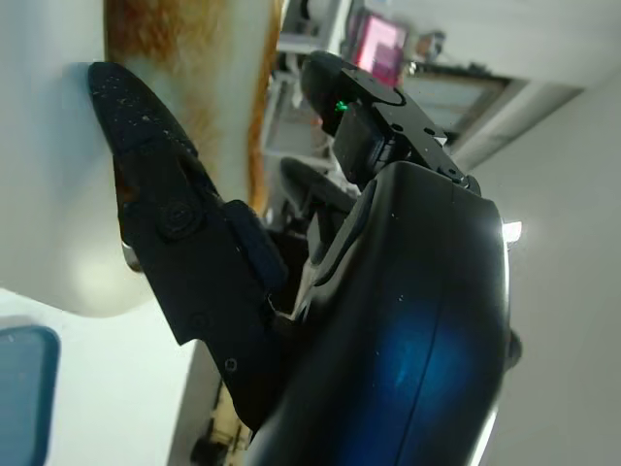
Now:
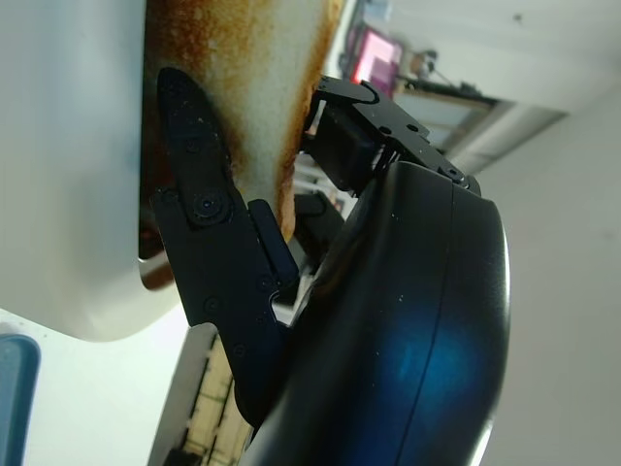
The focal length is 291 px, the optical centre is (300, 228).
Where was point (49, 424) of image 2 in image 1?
[72, 409]
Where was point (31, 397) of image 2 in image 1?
[54, 383]
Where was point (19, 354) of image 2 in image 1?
[41, 345]
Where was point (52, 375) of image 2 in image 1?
[73, 363]
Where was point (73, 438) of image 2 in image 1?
[95, 422]
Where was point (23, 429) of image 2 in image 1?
[48, 413]
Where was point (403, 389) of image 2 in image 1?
on the gripper
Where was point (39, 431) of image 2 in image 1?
[63, 415]
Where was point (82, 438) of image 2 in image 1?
[104, 422]
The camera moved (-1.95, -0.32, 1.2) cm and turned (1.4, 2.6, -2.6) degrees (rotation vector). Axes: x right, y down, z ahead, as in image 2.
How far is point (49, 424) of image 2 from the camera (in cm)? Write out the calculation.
Same point in image 1: (72, 409)
Lens distortion: too large to triangulate
Depth ≈ 26.9 cm
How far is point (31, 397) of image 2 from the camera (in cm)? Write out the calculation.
Same point in image 1: (54, 383)
Lens distortion: too large to triangulate
Depth ≈ 23.3 cm
